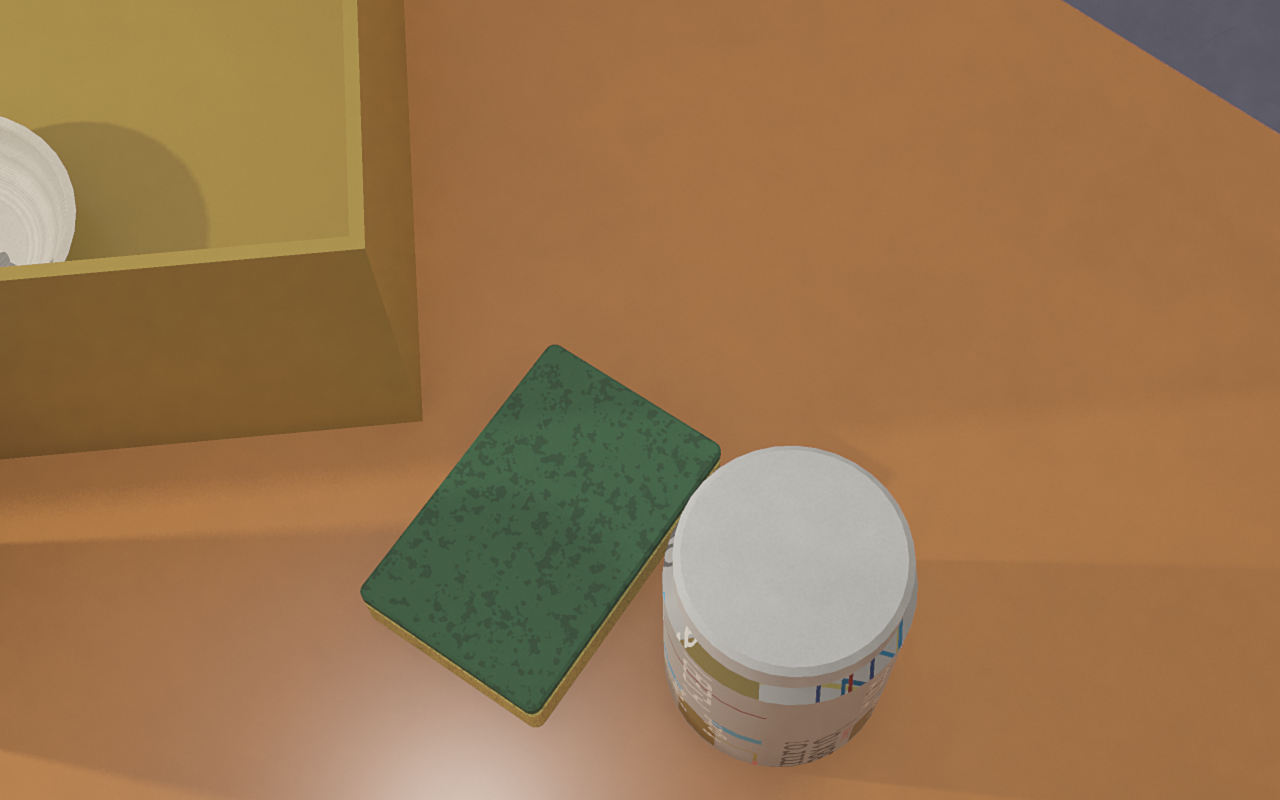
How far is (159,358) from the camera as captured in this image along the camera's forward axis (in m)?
0.529

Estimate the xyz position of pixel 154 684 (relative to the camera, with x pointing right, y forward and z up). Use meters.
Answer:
(-0.152, 0.555, -0.089)

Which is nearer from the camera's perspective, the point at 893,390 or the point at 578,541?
the point at 578,541

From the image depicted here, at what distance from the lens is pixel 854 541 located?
0.461m

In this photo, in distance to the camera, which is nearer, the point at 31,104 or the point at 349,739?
the point at 349,739

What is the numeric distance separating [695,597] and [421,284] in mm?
200

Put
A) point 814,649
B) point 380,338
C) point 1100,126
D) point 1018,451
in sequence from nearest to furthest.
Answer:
point 814,649 < point 380,338 < point 1018,451 < point 1100,126

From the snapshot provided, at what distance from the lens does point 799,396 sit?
59.0cm

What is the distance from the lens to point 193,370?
0.538m

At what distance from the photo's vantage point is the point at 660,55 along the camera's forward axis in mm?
646

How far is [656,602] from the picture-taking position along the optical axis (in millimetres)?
563

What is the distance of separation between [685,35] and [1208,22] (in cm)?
102.2

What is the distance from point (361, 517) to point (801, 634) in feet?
0.599

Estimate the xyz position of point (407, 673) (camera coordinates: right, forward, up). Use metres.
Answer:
(-0.073, 0.555, -0.086)

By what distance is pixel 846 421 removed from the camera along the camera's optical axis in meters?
0.586

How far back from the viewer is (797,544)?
1.512 ft

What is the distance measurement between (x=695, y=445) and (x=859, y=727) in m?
0.101
